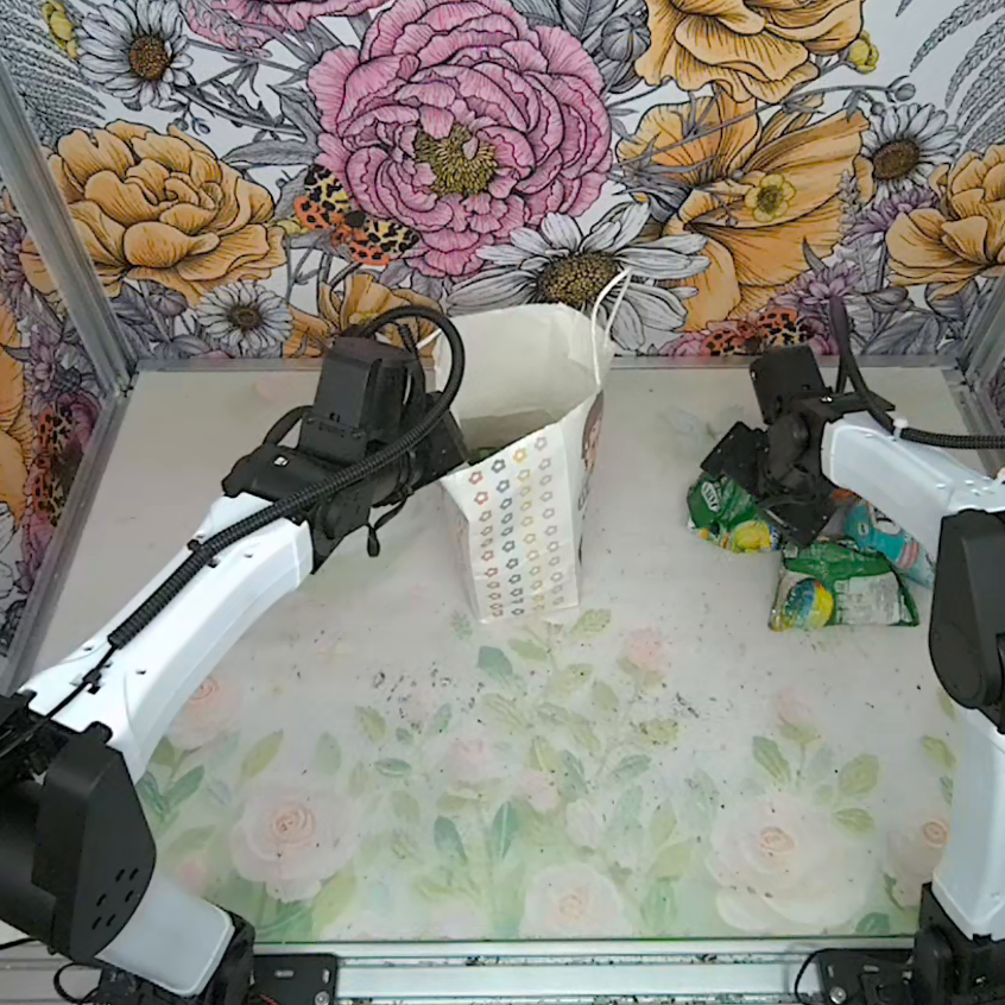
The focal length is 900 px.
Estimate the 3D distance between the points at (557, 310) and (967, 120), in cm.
51.9
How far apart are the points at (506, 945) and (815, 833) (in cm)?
30.6
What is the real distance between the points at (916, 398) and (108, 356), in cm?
111.1
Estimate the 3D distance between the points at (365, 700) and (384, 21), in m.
0.70
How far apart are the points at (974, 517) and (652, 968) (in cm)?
49.3
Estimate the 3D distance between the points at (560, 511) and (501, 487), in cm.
8.8
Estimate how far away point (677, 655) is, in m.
0.97
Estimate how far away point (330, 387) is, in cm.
62.9
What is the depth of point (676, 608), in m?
1.00
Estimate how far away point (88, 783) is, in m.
0.42
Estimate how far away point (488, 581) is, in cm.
91.2
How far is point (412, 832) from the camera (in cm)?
84.7
